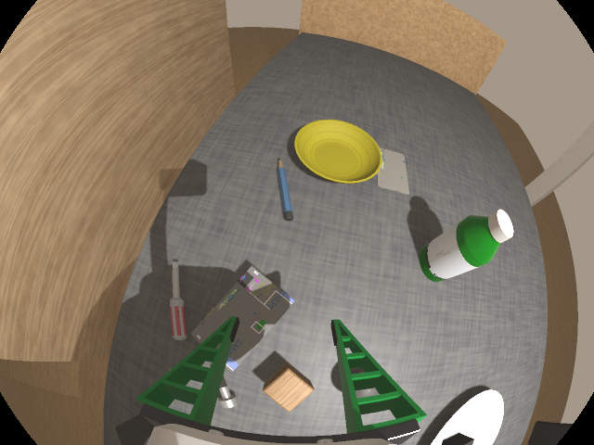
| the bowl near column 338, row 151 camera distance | 31 cm |
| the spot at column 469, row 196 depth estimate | 30 cm |
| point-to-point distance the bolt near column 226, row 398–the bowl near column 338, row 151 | 35 cm |
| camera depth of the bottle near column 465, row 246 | 16 cm |
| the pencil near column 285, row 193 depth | 26 cm |
